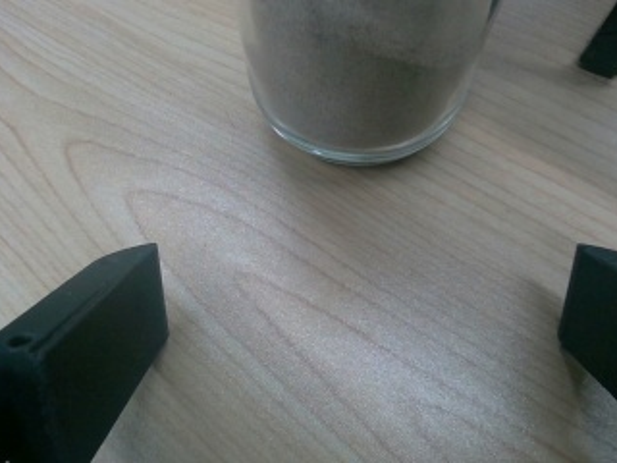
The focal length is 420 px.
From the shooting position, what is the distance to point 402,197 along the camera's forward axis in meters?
0.081

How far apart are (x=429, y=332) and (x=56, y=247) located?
0.226 ft

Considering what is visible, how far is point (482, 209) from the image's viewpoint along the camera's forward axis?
8.0 centimetres

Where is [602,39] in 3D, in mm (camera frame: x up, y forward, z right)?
(42, 88, 64)

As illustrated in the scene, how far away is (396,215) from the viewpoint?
8.0cm

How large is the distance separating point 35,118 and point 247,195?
0.173ft

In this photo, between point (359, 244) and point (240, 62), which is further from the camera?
point (240, 62)

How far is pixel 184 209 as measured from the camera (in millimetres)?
82

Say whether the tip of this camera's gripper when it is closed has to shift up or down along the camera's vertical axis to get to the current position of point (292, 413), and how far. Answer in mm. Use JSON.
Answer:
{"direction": "down", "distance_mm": 21}

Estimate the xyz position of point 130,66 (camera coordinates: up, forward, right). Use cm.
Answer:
(3.9, 10.1, -4.2)

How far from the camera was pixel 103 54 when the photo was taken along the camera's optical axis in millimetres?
103

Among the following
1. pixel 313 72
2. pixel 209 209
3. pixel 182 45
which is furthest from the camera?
pixel 182 45

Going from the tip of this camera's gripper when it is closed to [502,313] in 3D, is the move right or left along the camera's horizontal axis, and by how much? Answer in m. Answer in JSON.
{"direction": "right", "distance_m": 0.020}

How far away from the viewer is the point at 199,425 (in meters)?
0.064

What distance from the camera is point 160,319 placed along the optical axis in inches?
2.49

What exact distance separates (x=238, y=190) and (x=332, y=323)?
3.2 cm

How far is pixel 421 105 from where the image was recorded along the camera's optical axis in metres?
0.069

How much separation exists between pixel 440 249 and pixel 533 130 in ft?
0.122

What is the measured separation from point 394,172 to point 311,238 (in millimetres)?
22

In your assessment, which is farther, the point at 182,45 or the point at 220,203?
the point at 182,45

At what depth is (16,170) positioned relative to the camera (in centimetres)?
8.8

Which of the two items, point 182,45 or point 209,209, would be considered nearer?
point 209,209

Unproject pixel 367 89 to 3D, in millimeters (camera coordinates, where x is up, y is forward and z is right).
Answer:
(21, 62, 9)

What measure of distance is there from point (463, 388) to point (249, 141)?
0.204 feet

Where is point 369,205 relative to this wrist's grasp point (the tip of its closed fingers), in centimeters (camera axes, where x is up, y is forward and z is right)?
(1.1, -3.1, -0.2)

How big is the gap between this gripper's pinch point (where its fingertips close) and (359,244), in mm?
35

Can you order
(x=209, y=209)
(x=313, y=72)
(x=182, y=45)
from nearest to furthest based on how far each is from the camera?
(x=313, y=72) < (x=209, y=209) < (x=182, y=45)
